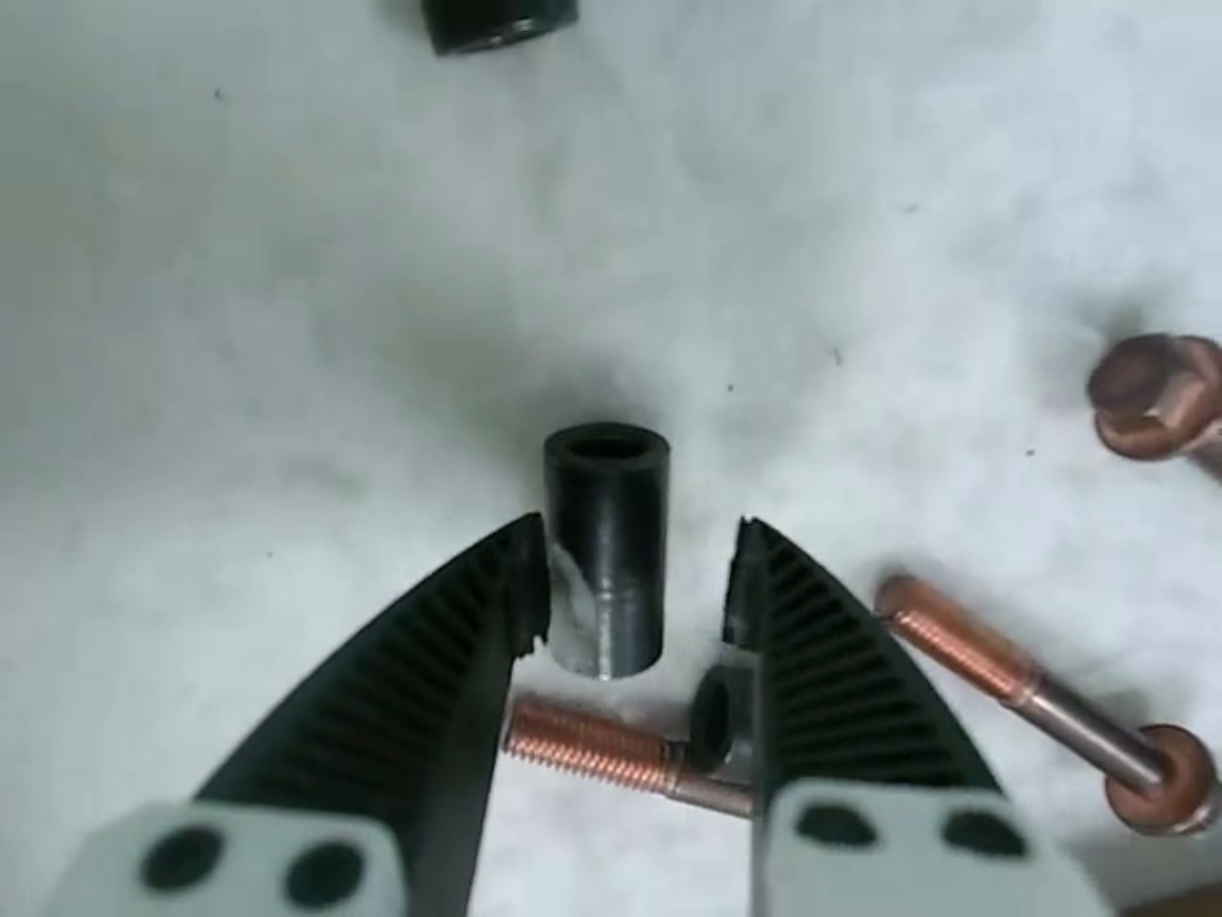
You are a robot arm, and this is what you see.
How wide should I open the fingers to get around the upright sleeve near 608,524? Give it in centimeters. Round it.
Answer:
2 centimeters.
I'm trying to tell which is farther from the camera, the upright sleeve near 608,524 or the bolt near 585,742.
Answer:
The bolt.
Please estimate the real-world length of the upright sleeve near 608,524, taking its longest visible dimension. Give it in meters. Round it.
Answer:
0.04 meters.
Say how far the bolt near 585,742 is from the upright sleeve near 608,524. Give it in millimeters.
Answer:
51 millimeters.
